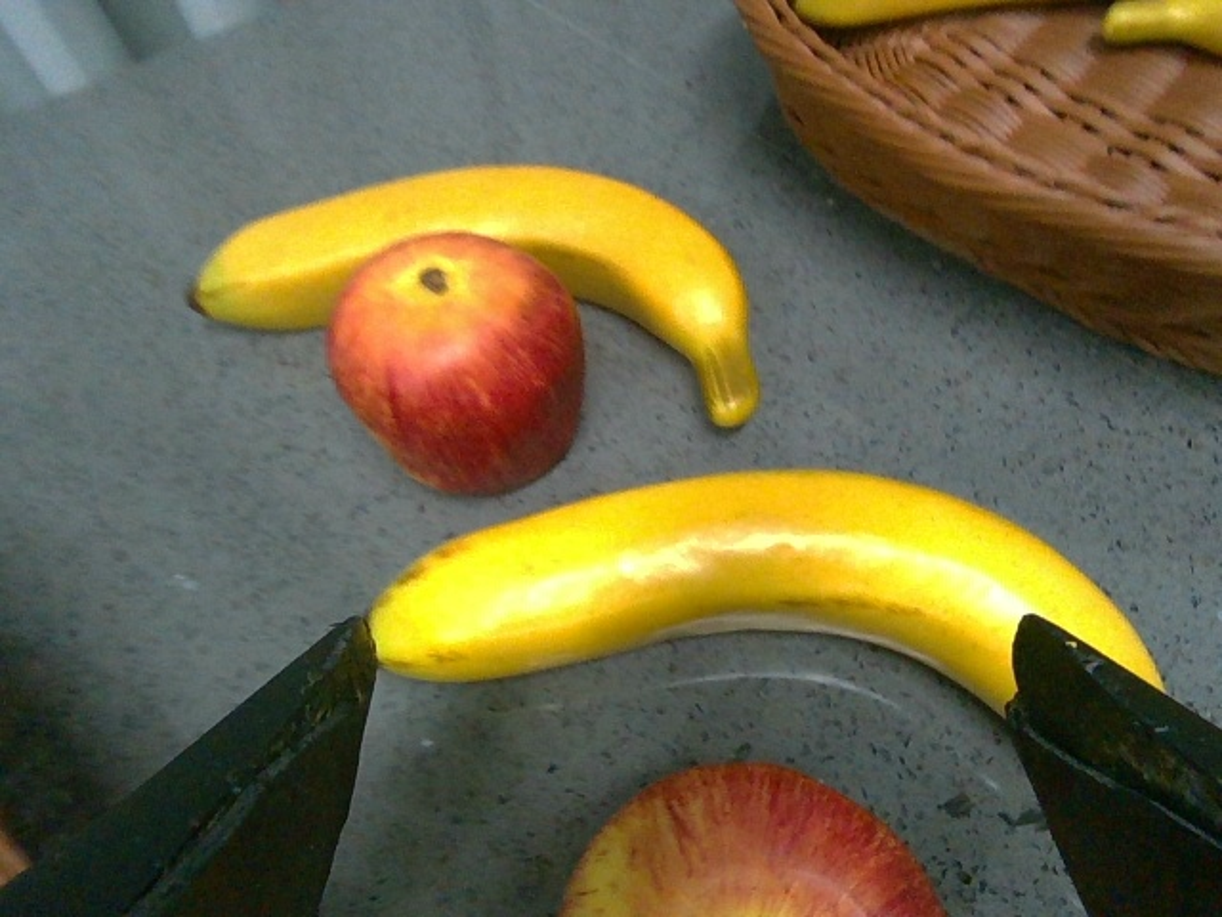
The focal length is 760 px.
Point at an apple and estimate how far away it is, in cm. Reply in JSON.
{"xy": [455, 352], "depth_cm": 18.6}
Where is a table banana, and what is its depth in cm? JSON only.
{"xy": [898, 564], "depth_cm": 17.7}
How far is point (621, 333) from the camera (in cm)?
26.5
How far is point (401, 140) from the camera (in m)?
0.34
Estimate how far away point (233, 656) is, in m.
0.21
